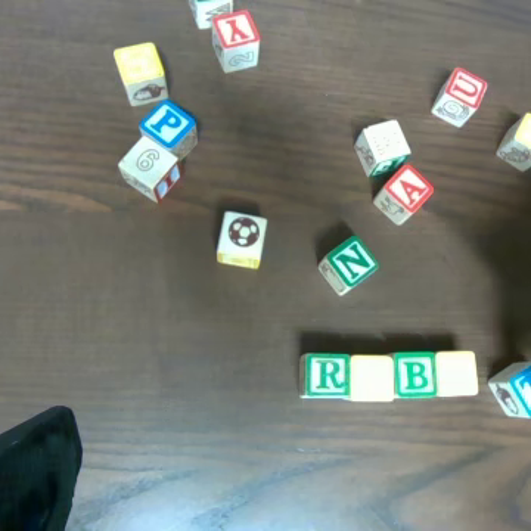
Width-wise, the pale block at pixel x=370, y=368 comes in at 3.0 centimetres.
